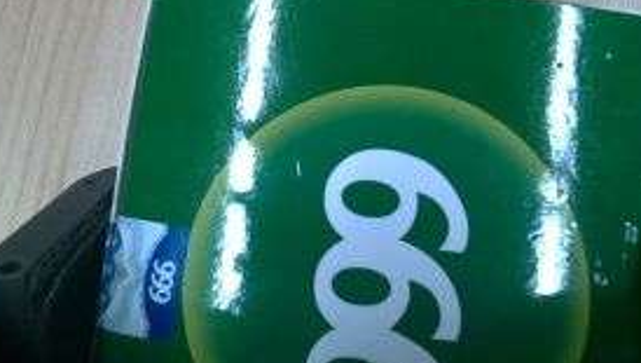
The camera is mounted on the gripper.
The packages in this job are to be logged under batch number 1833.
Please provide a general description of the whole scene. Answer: A glossy green package bearing large white digits within a yellow-green ringed circle fills most of the view, with bright light reflections across it. A small blue and white label is visible near its left edge. A black object appears at the left, and a light wood-grained surface is visible behind it.
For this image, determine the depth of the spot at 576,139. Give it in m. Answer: roughly 0.074m
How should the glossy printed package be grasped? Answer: Gently, by opposite sides, without crushing it.
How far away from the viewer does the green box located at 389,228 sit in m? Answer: roughly 0.073m
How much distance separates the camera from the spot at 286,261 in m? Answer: roughly 0.073m
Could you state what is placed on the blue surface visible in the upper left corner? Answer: The surface in the upper left corner is not blue; it is a pale, wood-grained surface.
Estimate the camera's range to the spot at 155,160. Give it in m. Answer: roughly 0.073m
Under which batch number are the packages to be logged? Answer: Batch number 1833.
